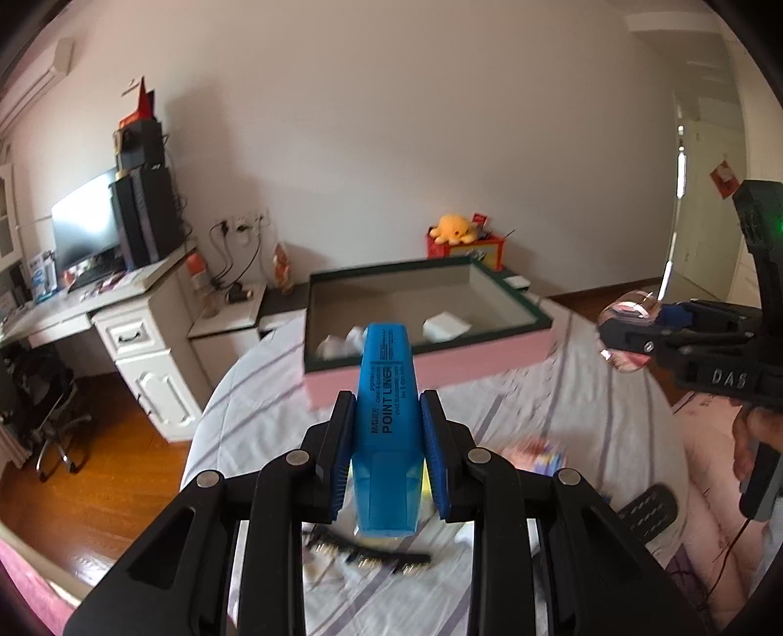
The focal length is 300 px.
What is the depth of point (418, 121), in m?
1.152
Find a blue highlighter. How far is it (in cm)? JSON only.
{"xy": [387, 458], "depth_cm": 9.1}
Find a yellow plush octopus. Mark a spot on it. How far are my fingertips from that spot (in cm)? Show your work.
Where the fingertips would meet: pixel (383, 400), depth ≈ 13.1 cm
Yellow plush octopus: pixel (452, 230), depth ≈ 124.9 cm
Forward = object depth - fingertip depth = 124.9 - 13.1 = 111.8 cm
Right of the fingertips ≈ 29.8 cm
Down from the fingertips ≈ -43.3 cm
Total distance = sqrt(forward^2 + right^2 + down^2) = sqrt(111.8^2 + 29.8^2 + (-43.3)^2) = 123.5 cm
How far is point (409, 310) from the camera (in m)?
0.453
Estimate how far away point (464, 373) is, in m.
0.312
